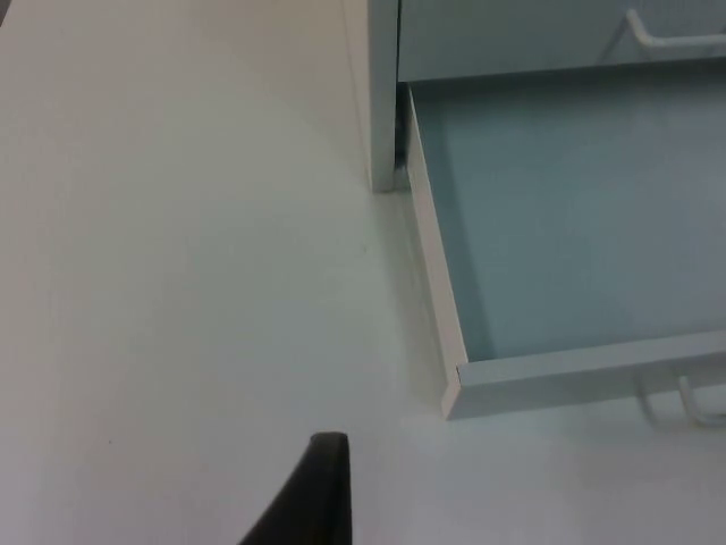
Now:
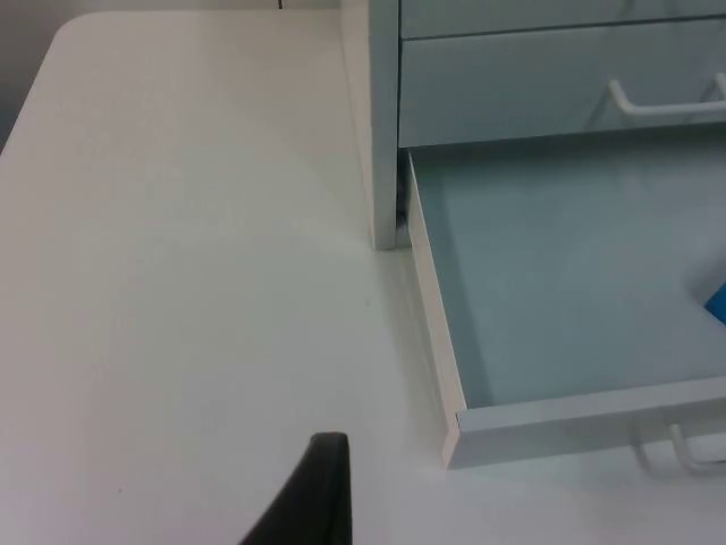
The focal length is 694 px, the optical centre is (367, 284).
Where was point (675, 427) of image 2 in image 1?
[683, 379]
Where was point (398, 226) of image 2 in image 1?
[397, 167]
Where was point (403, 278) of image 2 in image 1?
[401, 223]
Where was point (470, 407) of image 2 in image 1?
[471, 360]
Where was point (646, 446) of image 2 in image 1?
[651, 397]
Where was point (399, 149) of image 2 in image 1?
[399, 83]
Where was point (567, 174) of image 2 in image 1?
[576, 111]
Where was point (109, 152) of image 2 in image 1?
[89, 86]
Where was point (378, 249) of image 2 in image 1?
[375, 191]
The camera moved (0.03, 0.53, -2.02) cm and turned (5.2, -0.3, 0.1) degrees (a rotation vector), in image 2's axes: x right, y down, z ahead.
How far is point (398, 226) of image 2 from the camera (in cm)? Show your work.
Same point in image 1: (397, 167)
Lens distortion: small
With the camera's turn undone = (397, 167) rotated by (-5.2, 0.3, -0.1) degrees = (400, 231)
Shift in y = 231 − 226 = 5 px, too small to triangulate
Estimated depth ≈ 48.3 cm
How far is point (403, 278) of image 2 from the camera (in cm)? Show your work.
Same point in image 1: (401, 223)
Lens distortion: small
With the camera's turn undone = (401, 223) rotated by (-5.2, 0.3, -0.1) degrees = (404, 286)
Shift in y = 286 − 278 = 8 px, too small to triangulate
Estimated depth ≈ 48.1 cm
